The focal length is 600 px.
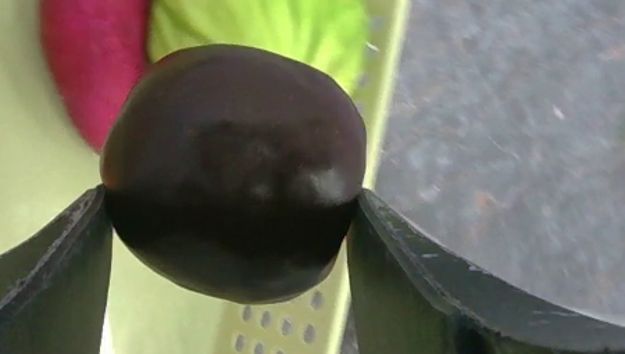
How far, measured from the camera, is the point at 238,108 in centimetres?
12.4

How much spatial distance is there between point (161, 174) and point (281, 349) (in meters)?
0.17

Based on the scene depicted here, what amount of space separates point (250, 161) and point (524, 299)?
0.06 m

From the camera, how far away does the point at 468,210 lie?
45.0 centimetres

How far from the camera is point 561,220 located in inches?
20.71

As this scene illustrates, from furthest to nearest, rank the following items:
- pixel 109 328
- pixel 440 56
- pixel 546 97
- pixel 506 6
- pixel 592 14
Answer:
pixel 592 14, pixel 546 97, pixel 506 6, pixel 440 56, pixel 109 328

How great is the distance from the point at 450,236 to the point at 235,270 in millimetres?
325

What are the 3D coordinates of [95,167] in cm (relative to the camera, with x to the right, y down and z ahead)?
(-10.2, -0.4, 27.2)

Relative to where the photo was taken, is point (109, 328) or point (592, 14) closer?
point (109, 328)

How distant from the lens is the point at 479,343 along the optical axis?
0.229 feet

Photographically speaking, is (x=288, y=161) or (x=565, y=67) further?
(x=565, y=67)

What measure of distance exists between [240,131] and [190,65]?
0.066 feet

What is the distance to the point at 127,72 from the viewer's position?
240 mm

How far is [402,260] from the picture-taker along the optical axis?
0.10 meters

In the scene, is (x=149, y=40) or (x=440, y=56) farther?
(x=440, y=56)

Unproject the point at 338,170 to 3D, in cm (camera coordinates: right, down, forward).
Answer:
(0.5, -0.2, 13.0)

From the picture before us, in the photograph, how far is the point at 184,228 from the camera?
0.418 ft

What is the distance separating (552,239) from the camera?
51.6cm

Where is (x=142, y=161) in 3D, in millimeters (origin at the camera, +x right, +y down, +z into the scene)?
(-37, -3, 126)

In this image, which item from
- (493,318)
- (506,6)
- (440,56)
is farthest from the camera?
(506,6)

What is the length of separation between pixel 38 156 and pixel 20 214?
0.03 metres

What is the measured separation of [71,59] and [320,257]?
14.9 cm

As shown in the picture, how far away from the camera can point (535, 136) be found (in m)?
0.50
